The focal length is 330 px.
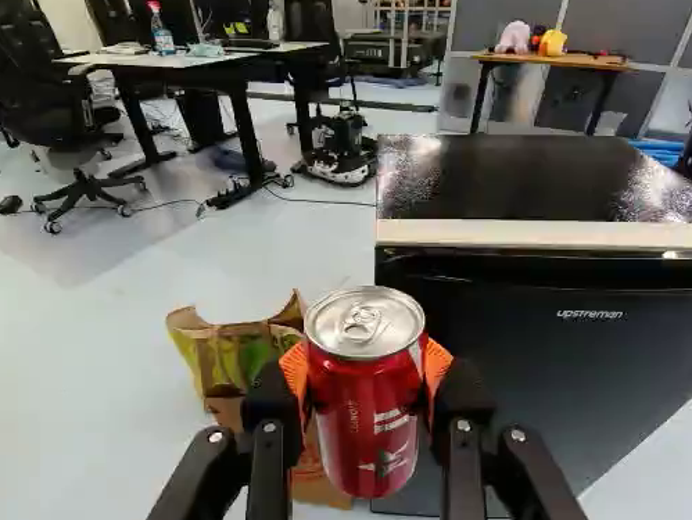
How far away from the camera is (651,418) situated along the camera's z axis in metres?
0.441

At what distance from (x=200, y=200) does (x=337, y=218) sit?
3.185 feet

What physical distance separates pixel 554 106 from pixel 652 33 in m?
0.733

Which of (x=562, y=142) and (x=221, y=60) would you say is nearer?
(x=562, y=142)

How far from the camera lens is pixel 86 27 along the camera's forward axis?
5.158 m

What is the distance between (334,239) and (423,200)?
1441 millimetres

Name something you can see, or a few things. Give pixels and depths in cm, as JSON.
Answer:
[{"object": "fridge", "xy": [585, 347], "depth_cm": 37.2}, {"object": "upright red can", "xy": [368, 411], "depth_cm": 13.8}]

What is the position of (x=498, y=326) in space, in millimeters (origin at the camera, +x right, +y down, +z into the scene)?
(177, 77, 369)

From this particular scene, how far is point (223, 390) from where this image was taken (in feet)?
2.314

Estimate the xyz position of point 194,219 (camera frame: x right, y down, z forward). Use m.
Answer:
(-0.919, -0.238, 2.113)

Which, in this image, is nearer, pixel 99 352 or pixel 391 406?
pixel 391 406

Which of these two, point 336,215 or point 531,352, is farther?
point 336,215

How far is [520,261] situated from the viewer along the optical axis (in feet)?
1.119

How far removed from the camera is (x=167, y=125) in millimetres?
3830

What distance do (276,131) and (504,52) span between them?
7.125 feet

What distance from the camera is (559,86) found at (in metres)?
2.720

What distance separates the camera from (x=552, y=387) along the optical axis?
420mm

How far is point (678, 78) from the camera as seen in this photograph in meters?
2.417
